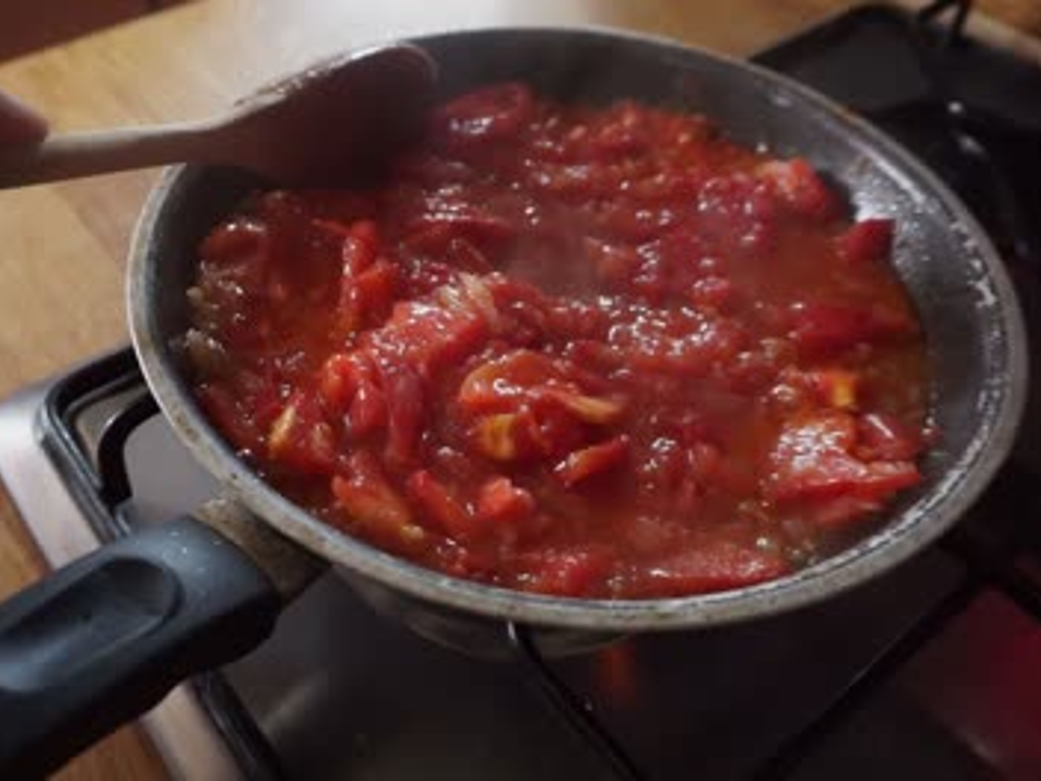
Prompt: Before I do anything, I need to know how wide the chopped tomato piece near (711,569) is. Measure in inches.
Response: ~0.5 inches

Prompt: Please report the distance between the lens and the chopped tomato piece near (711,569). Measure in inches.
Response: ~18.3 inches

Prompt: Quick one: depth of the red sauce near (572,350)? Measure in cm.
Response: ~52.2 centimetres

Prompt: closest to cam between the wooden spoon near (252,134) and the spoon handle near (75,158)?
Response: the spoon handle

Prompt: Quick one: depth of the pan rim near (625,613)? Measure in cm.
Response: ~41.6 centimetres

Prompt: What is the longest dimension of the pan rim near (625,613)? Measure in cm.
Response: ~22.3 centimetres

